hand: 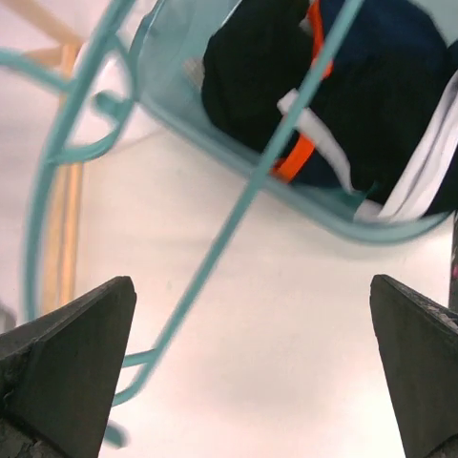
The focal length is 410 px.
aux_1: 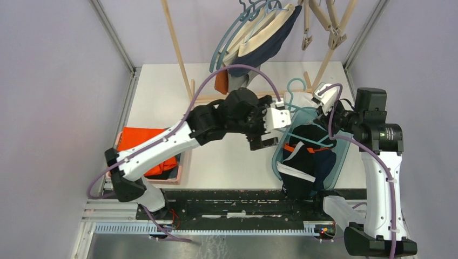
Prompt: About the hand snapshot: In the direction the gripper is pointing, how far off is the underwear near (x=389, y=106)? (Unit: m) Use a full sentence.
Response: Measured along the approach axis, the fingertips are short of the underwear near (x=389, y=106) by 0.212 m.

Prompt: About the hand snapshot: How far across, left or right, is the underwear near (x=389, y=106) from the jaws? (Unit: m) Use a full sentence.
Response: The TCP must translate sideways to align with the underwear near (x=389, y=106), by 0.113 m to the right.

